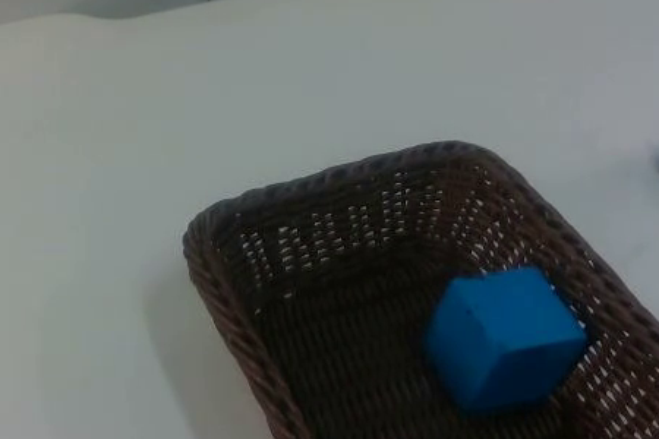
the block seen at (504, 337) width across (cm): 7.2
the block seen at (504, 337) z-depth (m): 0.431
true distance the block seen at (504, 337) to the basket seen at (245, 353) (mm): 124
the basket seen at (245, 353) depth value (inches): 16.7
